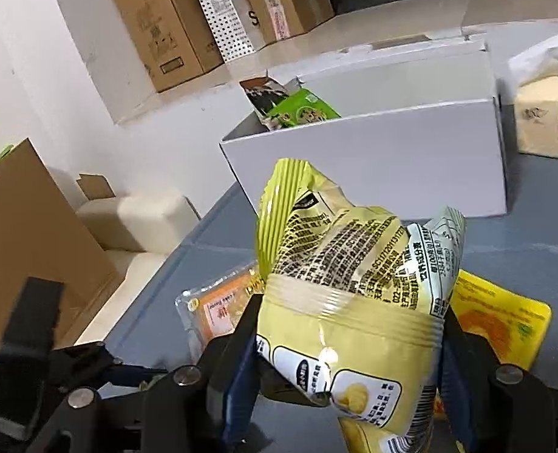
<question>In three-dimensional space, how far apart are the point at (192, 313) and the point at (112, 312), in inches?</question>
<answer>27.6 inches</answer>
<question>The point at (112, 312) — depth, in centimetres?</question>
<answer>92.6 centimetres</answer>
